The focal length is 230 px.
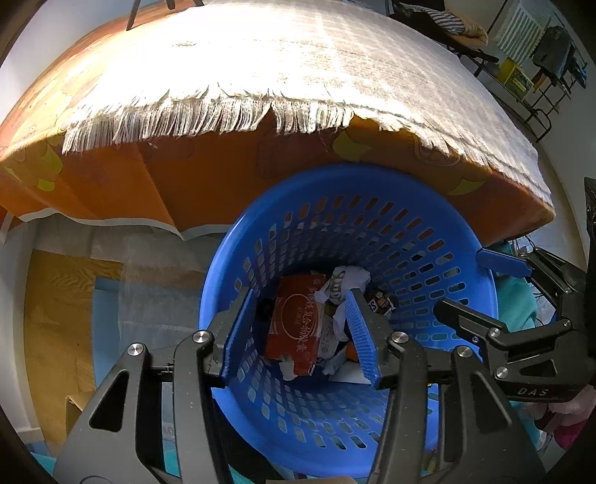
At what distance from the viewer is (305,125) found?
119 mm

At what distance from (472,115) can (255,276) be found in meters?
0.30

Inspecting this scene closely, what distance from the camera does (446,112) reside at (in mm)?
161

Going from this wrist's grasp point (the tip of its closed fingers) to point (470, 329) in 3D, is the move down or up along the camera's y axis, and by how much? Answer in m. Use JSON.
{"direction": "down", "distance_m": 0.019}

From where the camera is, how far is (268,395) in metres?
0.17

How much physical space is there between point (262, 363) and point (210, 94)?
288mm

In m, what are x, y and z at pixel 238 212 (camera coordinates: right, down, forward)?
(-0.060, -0.023, 0.224)

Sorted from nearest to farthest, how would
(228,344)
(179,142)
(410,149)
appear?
(228,344) → (179,142) → (410,149)

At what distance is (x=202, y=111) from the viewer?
111mm

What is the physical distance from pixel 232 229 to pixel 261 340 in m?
0.22

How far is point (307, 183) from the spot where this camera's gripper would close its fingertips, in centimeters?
7.8

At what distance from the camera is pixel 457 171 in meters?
0.16

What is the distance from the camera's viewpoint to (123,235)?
0.35m

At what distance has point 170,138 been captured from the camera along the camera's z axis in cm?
11.4

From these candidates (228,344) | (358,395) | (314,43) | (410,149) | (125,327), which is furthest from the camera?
(125,327)

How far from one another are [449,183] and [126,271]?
1.637 feet

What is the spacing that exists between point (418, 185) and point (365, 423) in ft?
0.75

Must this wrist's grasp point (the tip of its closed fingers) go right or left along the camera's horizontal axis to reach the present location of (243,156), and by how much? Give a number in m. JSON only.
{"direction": "left", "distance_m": 0.036}

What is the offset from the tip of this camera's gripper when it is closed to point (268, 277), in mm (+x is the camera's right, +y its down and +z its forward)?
(-38, 19, 156)

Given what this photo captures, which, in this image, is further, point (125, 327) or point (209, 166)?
point (125, 327)

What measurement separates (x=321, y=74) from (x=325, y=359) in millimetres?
346

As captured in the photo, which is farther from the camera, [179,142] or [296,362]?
[296,362]

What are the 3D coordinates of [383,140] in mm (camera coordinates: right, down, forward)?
(54, -61, 131)

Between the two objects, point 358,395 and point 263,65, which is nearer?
point 263,65

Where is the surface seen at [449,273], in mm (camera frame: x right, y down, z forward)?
(159, 41, 203)

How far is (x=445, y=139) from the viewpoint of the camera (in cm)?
13.9

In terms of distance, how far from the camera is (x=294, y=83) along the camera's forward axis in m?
0.13
